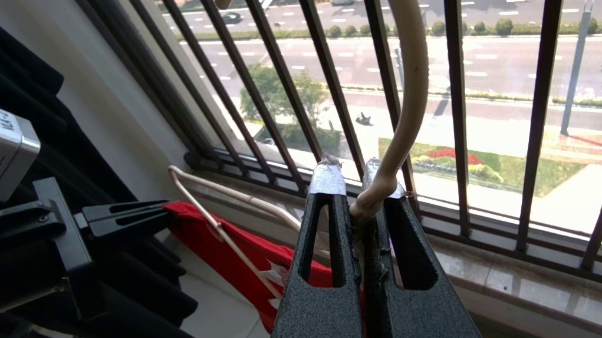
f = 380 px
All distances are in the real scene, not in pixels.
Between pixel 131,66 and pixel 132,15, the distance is 0.167 metres.
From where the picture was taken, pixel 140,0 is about 1.011 metres away.
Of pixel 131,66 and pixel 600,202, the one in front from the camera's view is pixel 600,202.
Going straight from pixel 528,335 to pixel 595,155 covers 0.567 metres.
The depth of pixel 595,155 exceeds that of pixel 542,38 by 0.101 metres.
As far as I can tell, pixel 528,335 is 0.936 metres from the camera.
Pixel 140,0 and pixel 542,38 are 0.928 metres apart.
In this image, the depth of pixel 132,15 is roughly 1.082 metres.
